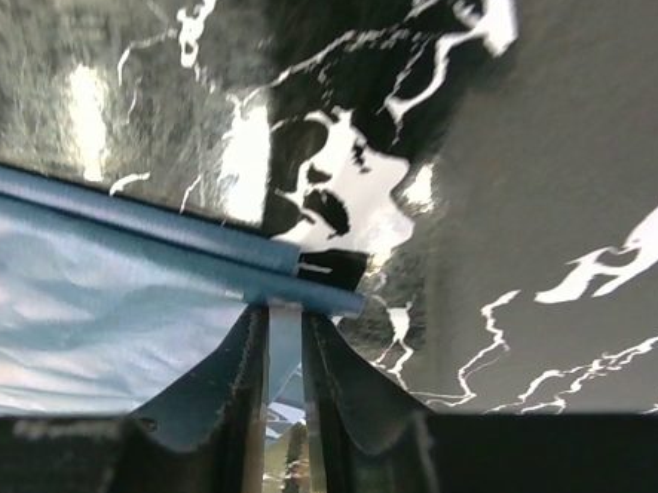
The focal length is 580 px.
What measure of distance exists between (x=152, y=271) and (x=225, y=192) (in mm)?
31

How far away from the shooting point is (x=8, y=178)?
115 mm

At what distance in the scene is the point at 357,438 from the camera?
0.07 metres

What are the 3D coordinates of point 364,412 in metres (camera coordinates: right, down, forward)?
(0.005, 0.022, 0.080)

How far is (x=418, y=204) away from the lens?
110mm

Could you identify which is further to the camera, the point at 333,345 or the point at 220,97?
the point at 333,345

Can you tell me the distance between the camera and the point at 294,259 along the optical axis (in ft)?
0.42

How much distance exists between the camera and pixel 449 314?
143 millimetres

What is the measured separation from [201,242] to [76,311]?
56 mm

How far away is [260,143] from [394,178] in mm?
25

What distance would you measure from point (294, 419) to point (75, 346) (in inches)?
3.37

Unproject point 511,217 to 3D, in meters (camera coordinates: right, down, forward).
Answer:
(0.034, -0.005, 0.110)

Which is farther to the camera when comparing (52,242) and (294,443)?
(294,443)

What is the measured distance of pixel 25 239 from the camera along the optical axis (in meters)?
0.13

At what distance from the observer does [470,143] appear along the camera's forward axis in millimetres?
96

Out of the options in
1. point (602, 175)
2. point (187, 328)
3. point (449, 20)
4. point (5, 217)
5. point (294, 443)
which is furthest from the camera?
point (294, 443)

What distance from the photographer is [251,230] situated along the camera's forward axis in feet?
0.41

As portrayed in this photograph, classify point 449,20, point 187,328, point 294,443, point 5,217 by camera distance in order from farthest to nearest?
point 294,443
point 187,328
point 5,217
point 449,20

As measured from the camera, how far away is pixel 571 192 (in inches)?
4.04

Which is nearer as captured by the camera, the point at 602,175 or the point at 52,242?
the point at 602,175

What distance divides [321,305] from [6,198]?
73 millimetres

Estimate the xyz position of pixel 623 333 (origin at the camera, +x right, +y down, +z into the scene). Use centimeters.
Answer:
(6.9, 2.0, 14.1)
